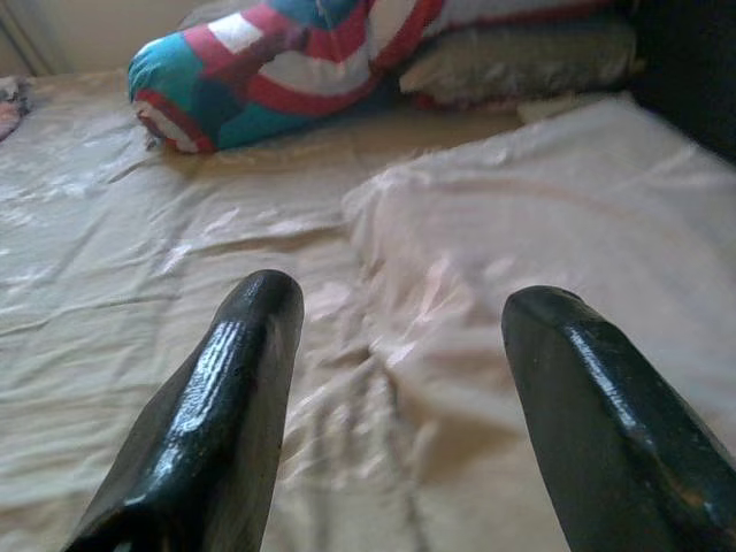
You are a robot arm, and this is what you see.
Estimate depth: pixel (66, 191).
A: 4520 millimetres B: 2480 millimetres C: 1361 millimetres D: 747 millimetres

D

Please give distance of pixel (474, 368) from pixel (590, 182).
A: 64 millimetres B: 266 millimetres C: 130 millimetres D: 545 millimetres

B

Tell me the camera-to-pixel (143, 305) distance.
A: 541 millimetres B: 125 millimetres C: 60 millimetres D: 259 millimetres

A

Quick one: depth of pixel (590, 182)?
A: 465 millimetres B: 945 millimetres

A

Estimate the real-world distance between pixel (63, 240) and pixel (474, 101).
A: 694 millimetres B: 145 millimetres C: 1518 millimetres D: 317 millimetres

A

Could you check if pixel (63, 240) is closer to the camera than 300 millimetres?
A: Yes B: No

B

